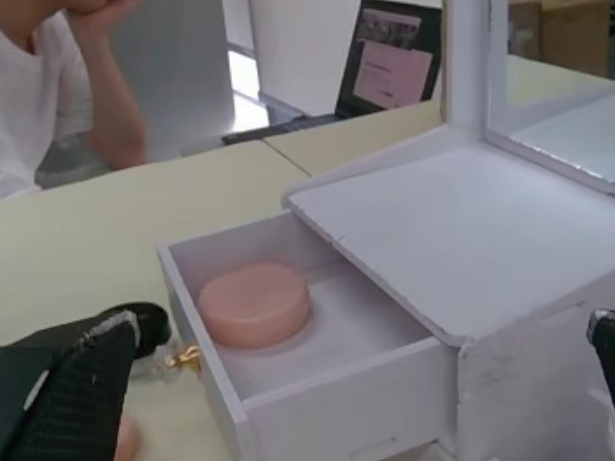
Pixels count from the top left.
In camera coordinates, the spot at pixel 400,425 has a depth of 268 millimeters.
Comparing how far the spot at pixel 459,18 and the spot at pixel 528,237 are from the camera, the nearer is the spot at pixel 528,237.
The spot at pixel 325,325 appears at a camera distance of 345 millimeters.
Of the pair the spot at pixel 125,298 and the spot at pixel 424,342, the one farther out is the spot at pixel 125,298.
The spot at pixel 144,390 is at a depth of 423 millimeters.
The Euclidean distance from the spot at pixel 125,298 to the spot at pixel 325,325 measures 227 millimeters.
